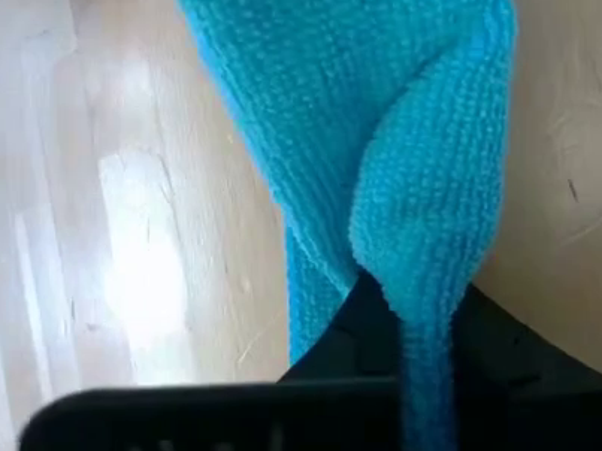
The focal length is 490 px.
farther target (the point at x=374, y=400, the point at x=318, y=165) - the point at x=318, y=165
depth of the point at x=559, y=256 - 7.6 cm
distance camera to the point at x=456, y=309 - 8.1 cm
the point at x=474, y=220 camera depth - 8.6 cm
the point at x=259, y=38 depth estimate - 11.0 cm
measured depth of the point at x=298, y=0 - 10.6 cm
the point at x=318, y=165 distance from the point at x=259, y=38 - 3.1 cm
